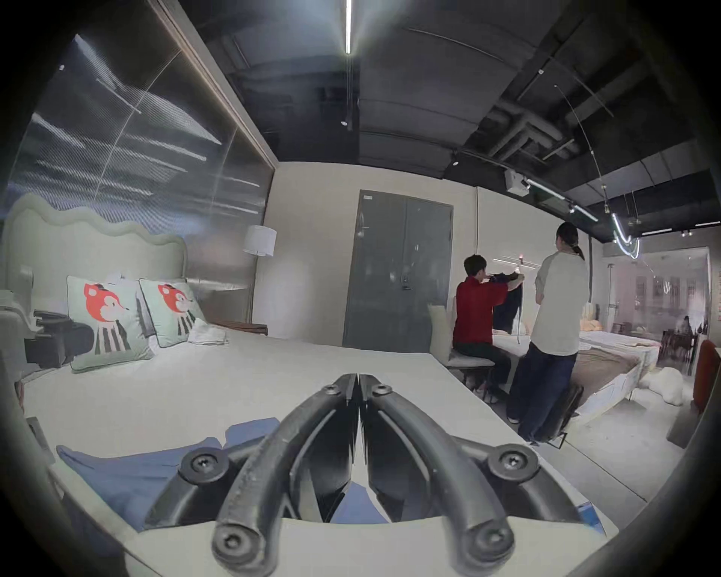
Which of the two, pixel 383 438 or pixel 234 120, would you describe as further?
pixel 234 120

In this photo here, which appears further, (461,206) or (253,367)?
(461,206)

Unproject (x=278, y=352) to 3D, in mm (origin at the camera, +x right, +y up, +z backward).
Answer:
(-433, -337, -1039)

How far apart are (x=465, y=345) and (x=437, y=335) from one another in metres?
0.316

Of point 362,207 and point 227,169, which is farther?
point 362,207

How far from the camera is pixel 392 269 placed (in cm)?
289.6

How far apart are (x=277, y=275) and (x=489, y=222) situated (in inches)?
130.91

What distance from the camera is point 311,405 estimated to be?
7.6 cm

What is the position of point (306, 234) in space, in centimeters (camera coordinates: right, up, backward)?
(-75.1, 75.3, -284.2)

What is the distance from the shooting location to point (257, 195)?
2532 mm

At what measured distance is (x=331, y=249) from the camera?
112.64 inches

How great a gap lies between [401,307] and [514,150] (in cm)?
314.3

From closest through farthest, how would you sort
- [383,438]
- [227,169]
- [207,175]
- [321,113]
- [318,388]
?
[383,438]
[318,388]
[207,175]
[227,169]
[321,113]

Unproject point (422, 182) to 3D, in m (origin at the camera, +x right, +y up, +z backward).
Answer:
(0.939, 1.614, -2.897)

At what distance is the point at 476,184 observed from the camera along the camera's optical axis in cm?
291.9

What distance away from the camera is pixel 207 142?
1290 mm

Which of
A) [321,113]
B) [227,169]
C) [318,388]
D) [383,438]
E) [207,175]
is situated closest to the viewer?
[383,438]

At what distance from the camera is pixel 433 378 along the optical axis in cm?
92.9

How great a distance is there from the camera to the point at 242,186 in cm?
212.4

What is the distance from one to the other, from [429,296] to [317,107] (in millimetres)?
3261

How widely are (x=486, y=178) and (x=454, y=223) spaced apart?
45.60 inches

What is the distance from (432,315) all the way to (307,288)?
1793 mm

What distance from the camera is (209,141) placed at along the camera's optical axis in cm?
132.0
